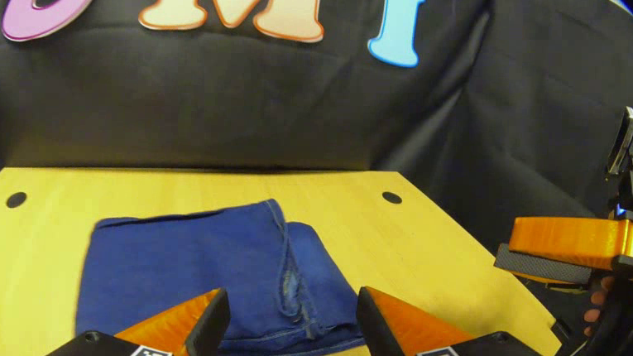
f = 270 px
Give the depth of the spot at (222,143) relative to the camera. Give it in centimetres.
48.7 centimetres.
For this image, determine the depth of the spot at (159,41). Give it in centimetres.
31.8 centimetres.
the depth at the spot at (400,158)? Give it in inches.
27.8 inches.
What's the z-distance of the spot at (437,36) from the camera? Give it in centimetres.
52.6 centimetres.
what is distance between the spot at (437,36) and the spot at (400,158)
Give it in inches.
15.5 inches.
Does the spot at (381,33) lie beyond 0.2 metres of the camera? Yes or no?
Yes.
